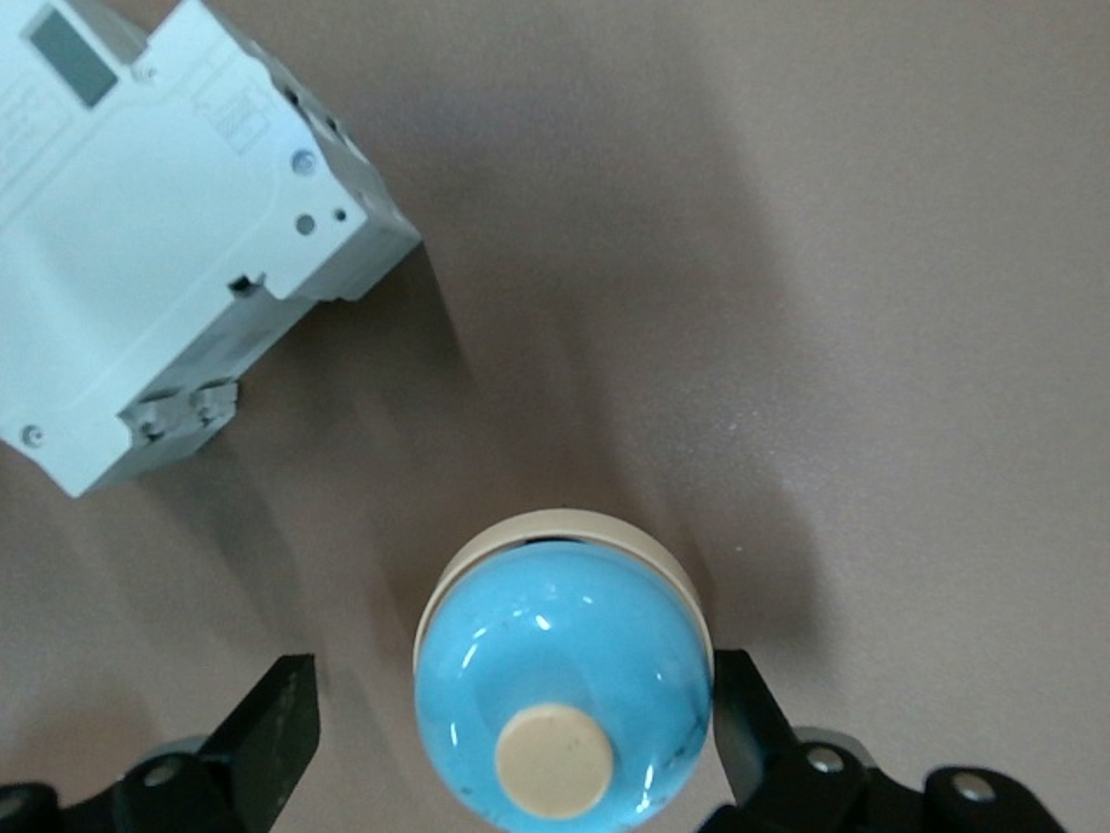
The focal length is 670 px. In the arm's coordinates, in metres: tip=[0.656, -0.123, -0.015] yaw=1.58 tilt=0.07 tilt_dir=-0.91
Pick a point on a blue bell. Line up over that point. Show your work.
Blue bell: pixel (564, 686)
Spot straight below the gripper: (514, 663)
Offset right in the image ≈ 0.014 m
Offset up in the image ≈ 0.023 m (measured parallel to the ground, though from here the point appears below the landing spot)
Image right, in the arm's axes = (cos(yaw), sin(yaw)) = (cos(1.58), sin(1.58)) = (-0.009, 1.000)
Image up, in the arm's axes = (-sin(yaw), cos(yaw)) = (-1.000, -0.009)
Move = offset right × image right + offset up × image up = 0.014 × (-0.009, 1.000) + 0.023 × (-1.000, -0.009) = (-0.023, 0.014) m
New position = tip + move = (0.656, -0.123) + (-0.023, 0.014) = (0.633, -0.109) m
Distance to move = √((-0.023)² + 0.014²) = 0.027 m
Lined up to begin with (within 0.02 m)? 0.027 ≥ 0.02, so no
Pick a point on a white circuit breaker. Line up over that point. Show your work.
White circuit breaker: pixel (176, 226)
Spot straight below the gripper: (514, 663)
Offset right in the image ≈ -0.047 m
Offset up in the image ≈ 0.099 m
Image right, in the arm's axes = (cos(yaw), sin(yaw)) = (cos(1.58), sin(1.58)) = (-0.009, 1.000)
Image up, in the arm's axes = (-sin(yaw), cos(yaw)) = (-1.000, -0.009)
Move = offset right × image right + offset up × image up = -0.047 × (-0.009, 1.000) + 0.099 × (-1.000, -0.009) = (-0.099, -0.048) m
New position = tip + move = (0.656, -0.123) + (-0.099, -0.048) = (0.557, -0.171) m
Distance to move = √((-0.099)² + (-0.048)²) = 0.110 m
Lined up to begin with (within 0.02 m)? 0.110 ≥ 0.02, so no
